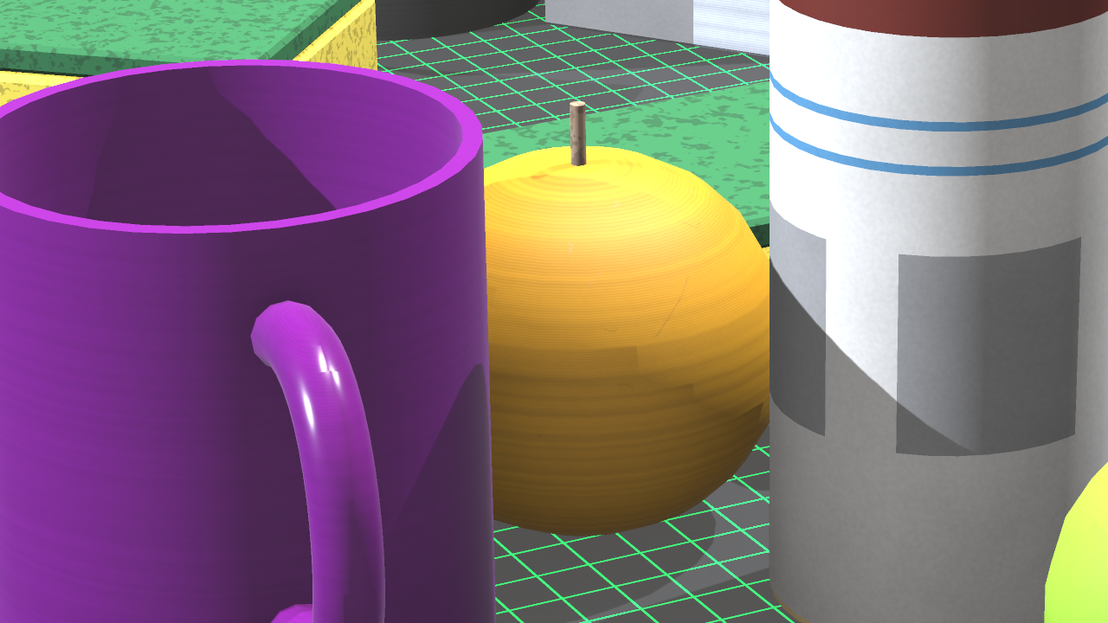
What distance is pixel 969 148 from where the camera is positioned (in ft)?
1.866

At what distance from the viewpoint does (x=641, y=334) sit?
617 mm

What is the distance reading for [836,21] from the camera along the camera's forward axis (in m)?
0.569

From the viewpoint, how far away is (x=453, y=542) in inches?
23.06

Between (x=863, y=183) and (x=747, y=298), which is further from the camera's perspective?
(x=747, y=298)

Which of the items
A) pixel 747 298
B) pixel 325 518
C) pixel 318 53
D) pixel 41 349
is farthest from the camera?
pixel 318 53

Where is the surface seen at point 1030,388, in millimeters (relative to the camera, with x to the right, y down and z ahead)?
(71, 11, 585)

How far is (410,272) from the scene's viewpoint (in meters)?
0.563

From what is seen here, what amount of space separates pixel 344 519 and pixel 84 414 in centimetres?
5.3

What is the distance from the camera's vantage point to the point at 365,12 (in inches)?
32.92

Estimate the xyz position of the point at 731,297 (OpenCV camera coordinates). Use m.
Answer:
(0.028, -0.002, 0.627)

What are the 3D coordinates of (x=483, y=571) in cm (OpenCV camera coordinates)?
(-1.1, 3.9, 59.8)

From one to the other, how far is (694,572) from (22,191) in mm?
125

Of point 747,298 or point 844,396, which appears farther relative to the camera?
point 747,298

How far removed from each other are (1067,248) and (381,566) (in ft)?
0.387

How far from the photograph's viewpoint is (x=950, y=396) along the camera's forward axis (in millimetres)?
583

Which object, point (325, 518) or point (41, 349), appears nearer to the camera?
point (325, 518)

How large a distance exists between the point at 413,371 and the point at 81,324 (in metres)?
0.048

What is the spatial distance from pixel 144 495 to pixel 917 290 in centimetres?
11.6

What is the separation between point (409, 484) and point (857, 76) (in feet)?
0.288

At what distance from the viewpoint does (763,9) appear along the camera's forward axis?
0.882 meters

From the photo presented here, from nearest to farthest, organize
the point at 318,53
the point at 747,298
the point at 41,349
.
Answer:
the point at 41,349
the point at 747,298
the point at 318,53

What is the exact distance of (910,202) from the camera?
573mm
